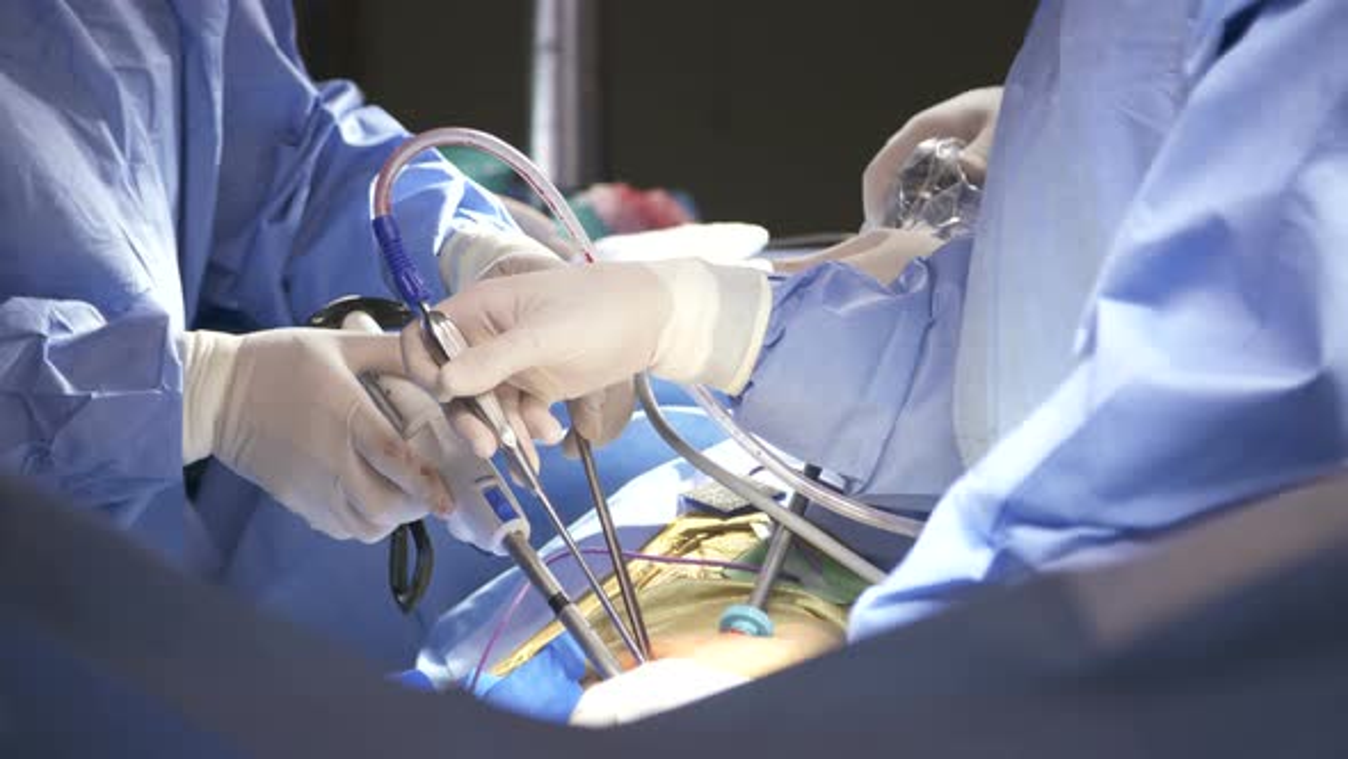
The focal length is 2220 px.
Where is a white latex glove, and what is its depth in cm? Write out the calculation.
Position in the image: (602, 328)
Opposite edges: (405, 350), (771, 305)
Span in the image = √((771 - 405)² + (350 - 305)²) = 369 px
True span ≈ 21.5 cm
Depth = focal length · true span / span in the image = 2220 · 21.5 / 369 = 129.3 cm
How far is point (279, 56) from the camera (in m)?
1.657
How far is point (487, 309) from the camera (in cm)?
131.0
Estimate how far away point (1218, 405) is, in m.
0.957
